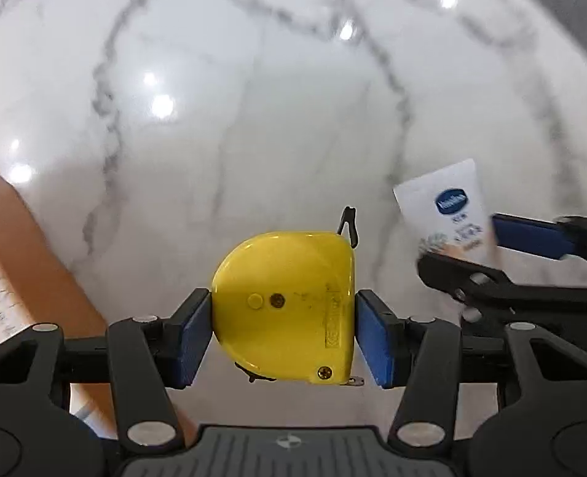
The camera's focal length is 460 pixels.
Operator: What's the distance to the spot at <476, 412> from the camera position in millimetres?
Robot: It's roughly 255 millimetres from the lens.
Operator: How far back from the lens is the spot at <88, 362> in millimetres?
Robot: About 96 millimetres.
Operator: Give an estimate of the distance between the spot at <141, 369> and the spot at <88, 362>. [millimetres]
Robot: It comes to 19 millimetres.
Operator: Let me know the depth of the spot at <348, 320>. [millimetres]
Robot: Somewhere near 145 millimetres.
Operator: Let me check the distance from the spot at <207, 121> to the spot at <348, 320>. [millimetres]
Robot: I get 211 millimetres.
